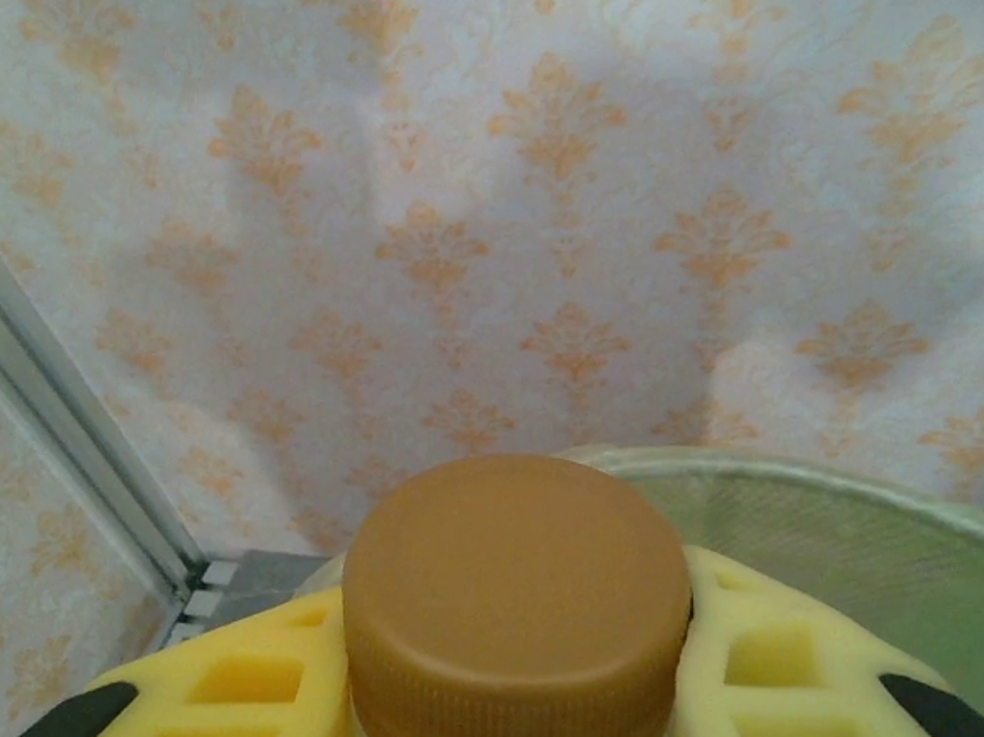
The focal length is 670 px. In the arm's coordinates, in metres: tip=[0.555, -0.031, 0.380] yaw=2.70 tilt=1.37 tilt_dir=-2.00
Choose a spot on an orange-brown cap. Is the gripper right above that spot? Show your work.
Orange-brown cap: pixel (517, 601)
Where the gripper would land: (503, 603)
Gap right in the image ≈ 0.004 m
Gap up in the image ≈ -0.014 m
Image right, in the arm's axes = (cos(yaw), sin(yaw)) = (cos(2.70), sin(2.70)) = (-0.904, 0.427)
Image up, in the arm's axes = (-sin(yaw), cos(yaw)) = (-0.427, -0.904)
Move = gap right × image right + gap up × image up = 0.004 × (-0.904, 0.427) + (-0.014) × (-0.427, -0.904) = (0.002, 0.014) m
New position = tip + move = (0.555, -0.031) + (0.002, 0.014) = (0.557, -0.017) m
Length of the move = √(0.002² + 0.014²) = 0.014 m
Lined up (within 0.02 m)? 0.014 < 0.02, so yes
